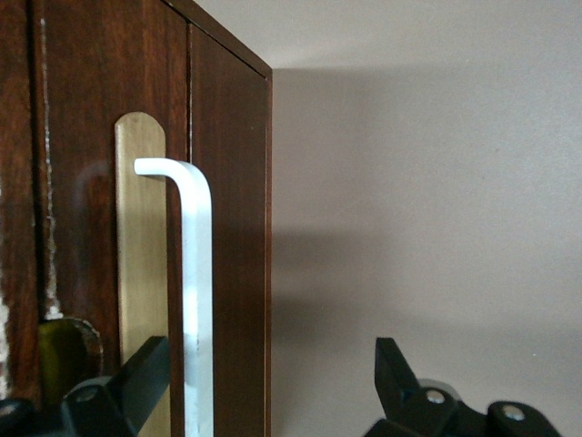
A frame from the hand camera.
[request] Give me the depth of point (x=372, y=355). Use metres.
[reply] 0.281
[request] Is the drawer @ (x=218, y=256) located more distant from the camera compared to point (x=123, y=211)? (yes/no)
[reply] yes
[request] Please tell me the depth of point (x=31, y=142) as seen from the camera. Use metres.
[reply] 0.116
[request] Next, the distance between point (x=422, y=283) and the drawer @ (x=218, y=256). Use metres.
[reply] 0.152
